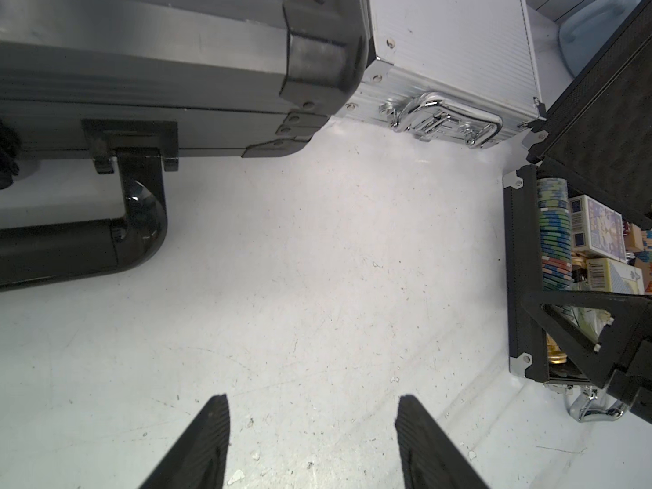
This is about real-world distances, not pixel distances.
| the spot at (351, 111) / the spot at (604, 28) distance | 0.452 m. |
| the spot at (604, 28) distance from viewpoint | 0.438 m. |
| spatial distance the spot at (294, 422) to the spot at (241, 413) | 0.037 m. |
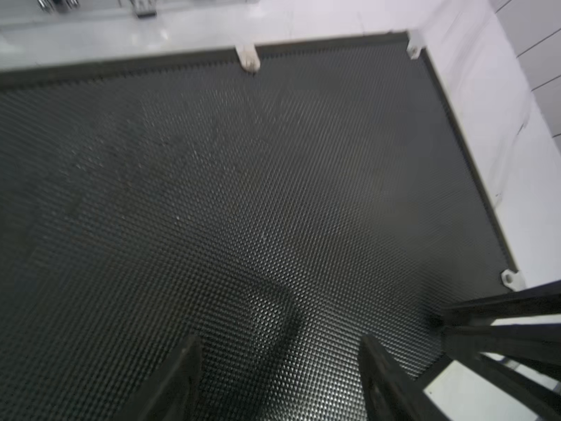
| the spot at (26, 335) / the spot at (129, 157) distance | 0.068 m. |
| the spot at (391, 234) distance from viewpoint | 0.150 m. |
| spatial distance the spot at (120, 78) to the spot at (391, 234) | 0.168 m. |
